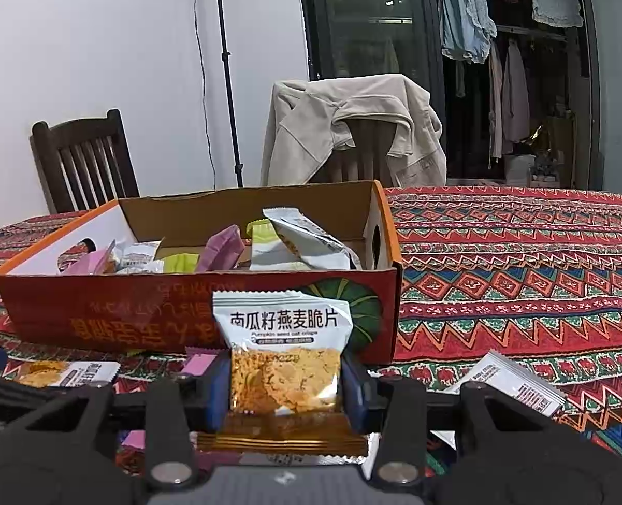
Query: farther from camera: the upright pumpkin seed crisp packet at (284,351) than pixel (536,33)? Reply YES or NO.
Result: NO
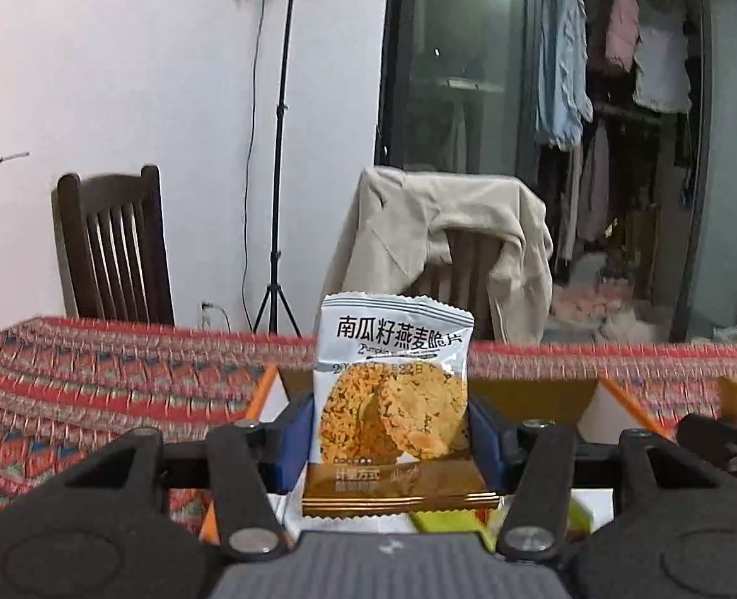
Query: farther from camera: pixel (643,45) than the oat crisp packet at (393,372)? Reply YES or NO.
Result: YES
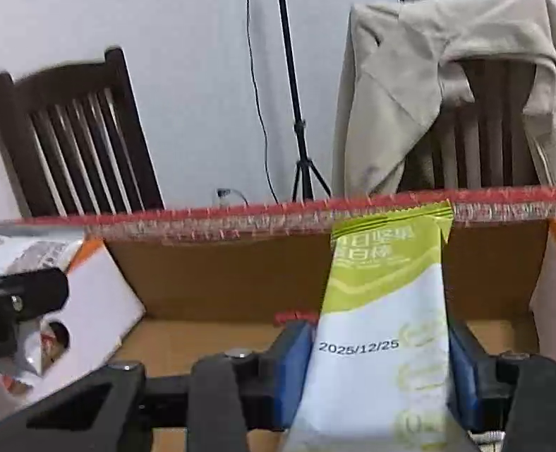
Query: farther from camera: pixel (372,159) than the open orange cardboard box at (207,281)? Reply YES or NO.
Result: YES
